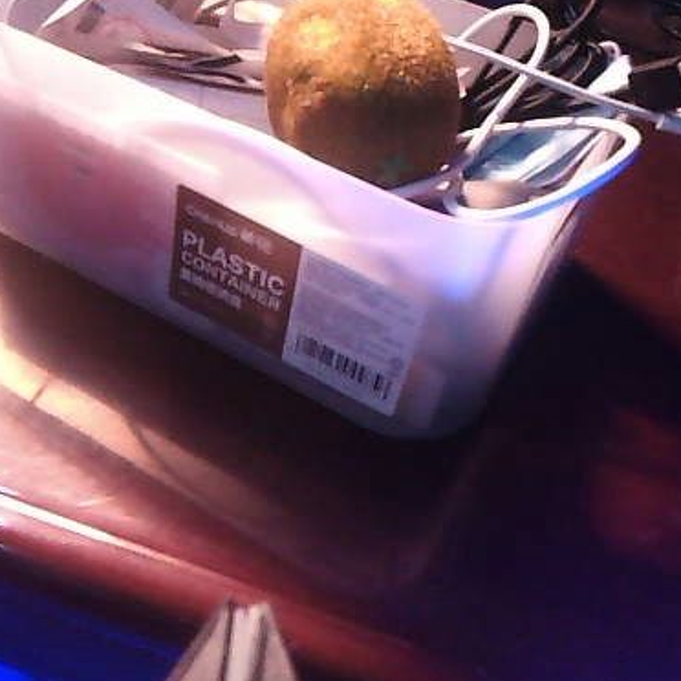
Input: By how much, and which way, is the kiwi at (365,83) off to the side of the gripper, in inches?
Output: Right: 0.7 in.
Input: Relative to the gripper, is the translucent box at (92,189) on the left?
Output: Yes.
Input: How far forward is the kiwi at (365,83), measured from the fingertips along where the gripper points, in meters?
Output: 0.169 m.
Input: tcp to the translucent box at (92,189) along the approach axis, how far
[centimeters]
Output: 18.6 cm.
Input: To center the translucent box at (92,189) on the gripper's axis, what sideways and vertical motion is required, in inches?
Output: Left: 2.7 in, down: 1.0 in.
